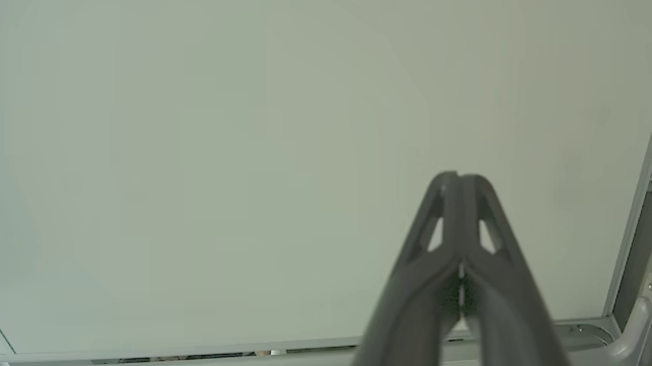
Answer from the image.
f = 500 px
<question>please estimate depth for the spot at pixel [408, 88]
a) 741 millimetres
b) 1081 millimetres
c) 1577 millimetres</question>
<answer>a</answer>
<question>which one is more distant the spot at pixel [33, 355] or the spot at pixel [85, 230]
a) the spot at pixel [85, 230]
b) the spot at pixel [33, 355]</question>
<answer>b</answer>
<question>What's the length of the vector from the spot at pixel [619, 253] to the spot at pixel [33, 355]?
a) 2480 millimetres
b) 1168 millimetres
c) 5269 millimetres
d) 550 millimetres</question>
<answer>b</answer>
